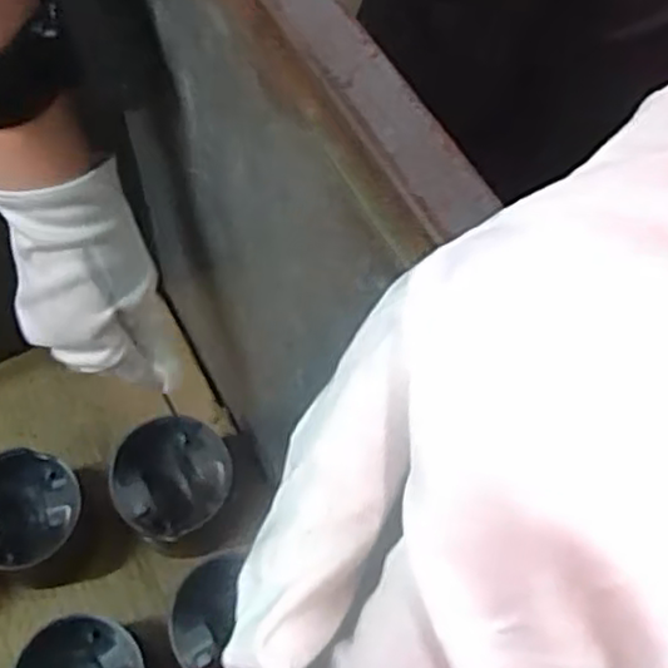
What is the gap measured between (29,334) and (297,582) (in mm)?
356

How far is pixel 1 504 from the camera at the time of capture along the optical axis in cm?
57.6

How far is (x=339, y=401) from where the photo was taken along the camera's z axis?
0.530 ft

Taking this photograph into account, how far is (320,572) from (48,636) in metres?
0.46

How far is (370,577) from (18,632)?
525 mm

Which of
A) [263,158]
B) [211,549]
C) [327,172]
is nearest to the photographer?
[327,172]

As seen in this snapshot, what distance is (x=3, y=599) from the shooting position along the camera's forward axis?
0.60 m

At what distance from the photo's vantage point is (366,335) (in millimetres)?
167

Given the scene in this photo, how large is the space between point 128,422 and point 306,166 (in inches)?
18.01

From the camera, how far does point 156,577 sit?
61.8 cm

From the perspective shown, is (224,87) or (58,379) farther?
(58,379)

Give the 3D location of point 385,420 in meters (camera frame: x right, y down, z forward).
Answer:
(0.009, 0.016, 0.156)

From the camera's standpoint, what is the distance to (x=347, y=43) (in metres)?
0.24

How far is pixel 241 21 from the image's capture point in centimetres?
26.7

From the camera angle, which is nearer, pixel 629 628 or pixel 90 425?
pixel 629 628

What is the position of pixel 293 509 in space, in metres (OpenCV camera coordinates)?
(-0.008, 0.033, 0.156)

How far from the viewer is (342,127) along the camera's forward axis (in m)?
0.23

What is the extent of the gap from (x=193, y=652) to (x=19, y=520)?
0.16 m

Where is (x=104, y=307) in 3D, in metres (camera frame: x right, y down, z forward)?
(-0.122, -0.014, 0.431)

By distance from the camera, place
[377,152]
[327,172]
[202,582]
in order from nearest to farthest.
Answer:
[377,152]
[327,172]
[202,582]

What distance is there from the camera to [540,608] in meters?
0.14

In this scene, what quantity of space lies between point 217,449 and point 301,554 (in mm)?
439

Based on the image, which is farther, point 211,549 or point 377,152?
point 211,549
